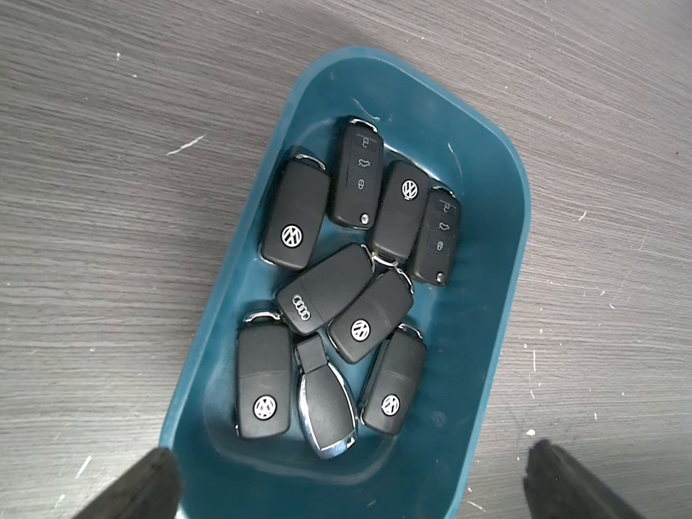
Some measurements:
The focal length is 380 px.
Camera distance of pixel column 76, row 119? Around 20 cm.
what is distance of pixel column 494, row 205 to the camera Around 25 cm.
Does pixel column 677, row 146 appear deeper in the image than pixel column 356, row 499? Yes.
